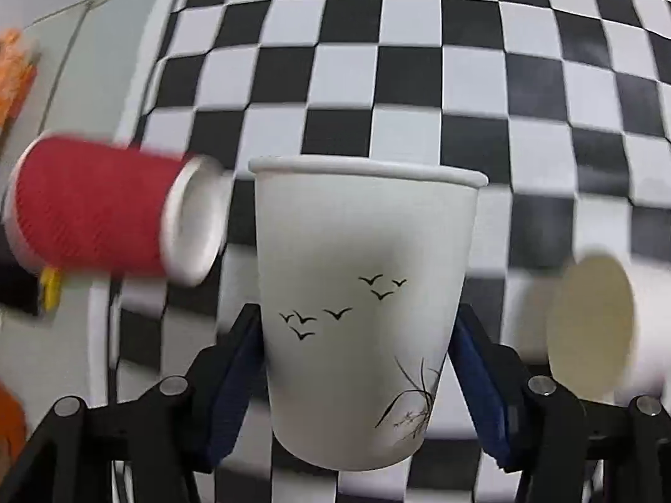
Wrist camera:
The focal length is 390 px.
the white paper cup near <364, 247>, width Something like 2.0in.
